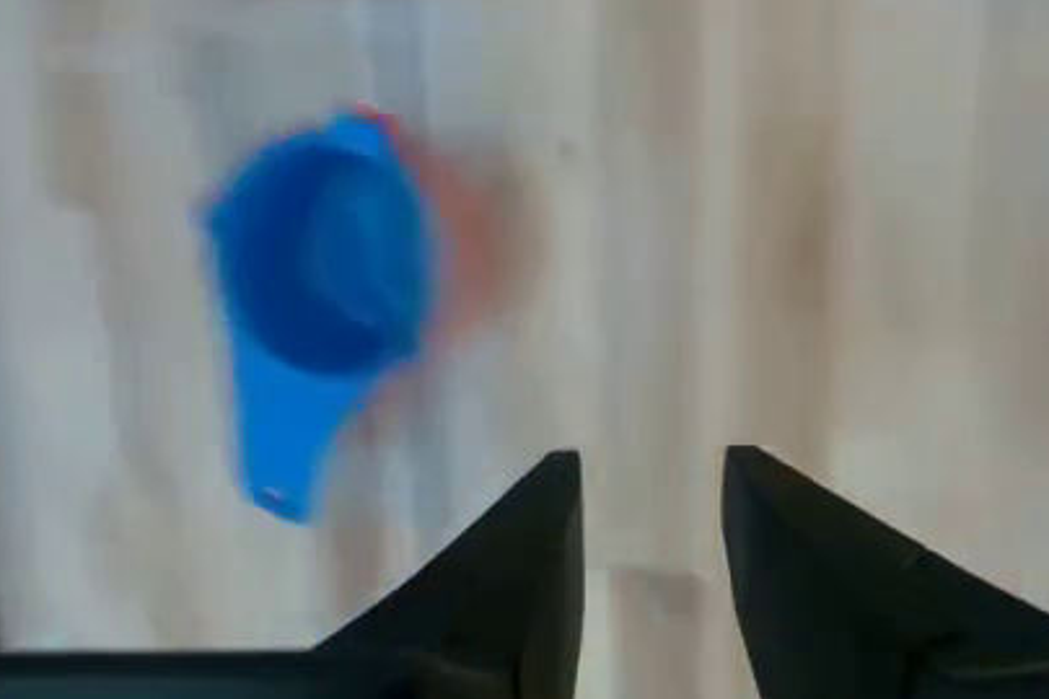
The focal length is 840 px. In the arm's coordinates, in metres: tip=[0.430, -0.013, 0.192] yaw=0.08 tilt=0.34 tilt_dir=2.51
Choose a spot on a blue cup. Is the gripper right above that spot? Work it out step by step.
Blue cup: at (330, 278)
Going straight down, the gripper lands at: (747, 323)
Gap right in the image ≈ -0.143 m
Gap up in the image ≈ 0.016 m
Image right, in the arm's axes = (cos(yaw), sin(yaw)) = (cos(0.08), sin(0.08)) = (0.997, 0.080)
Image up, in the arm's axes = (-sin(yaw), cos(yaw)) = (-0.080, 0.997)
Move = gap right · image right + gap up · image up = -0.143 · (0.997, 0.080) + 0.016 · (-0.080, 0.997) = (-0.144, 0.005) m
Target = tip + move = (0.430, -0.013) + (-0.144, 0.005) = (0.286, -0.008) m
Distance to move = √((-0.144)² + 0.005²) = 0.144 m
Lined up (within 0.02 m)? 0.144 ≥ 0.02, so no
